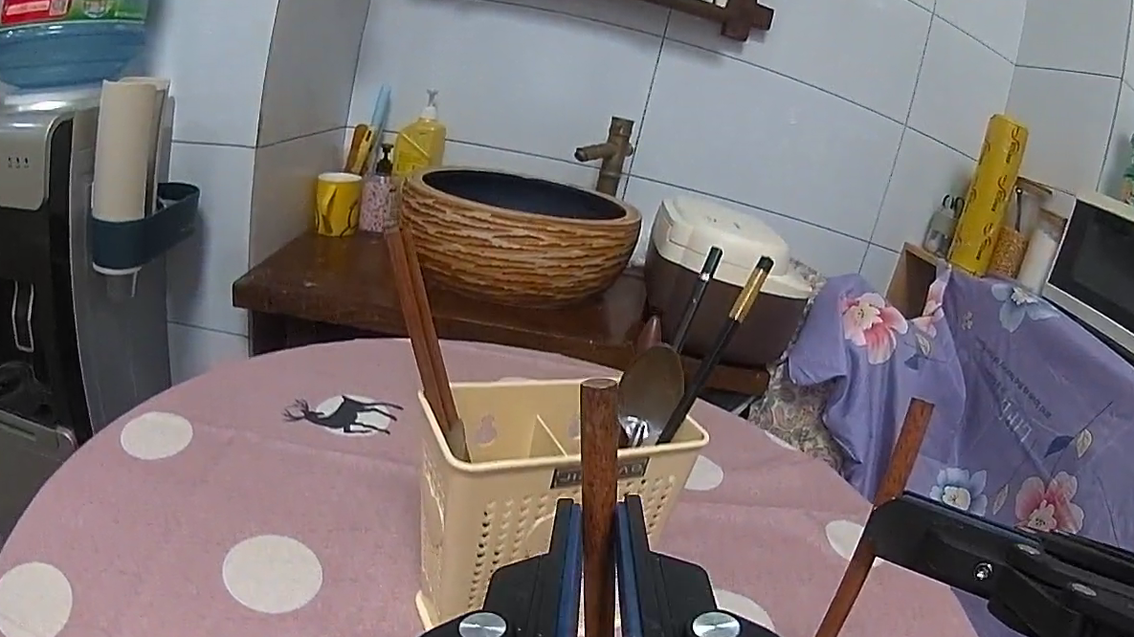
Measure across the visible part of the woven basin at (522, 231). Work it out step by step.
Physical size: about 34.9 cm
Opposite edges: (398, 222), (630, 260)
Size in pixels = sqrt((630 - 398)^2 + (260 - 222)^2) = 235 px
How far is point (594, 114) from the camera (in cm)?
108.7
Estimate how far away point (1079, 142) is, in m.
0.88
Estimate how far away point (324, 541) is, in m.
0.36
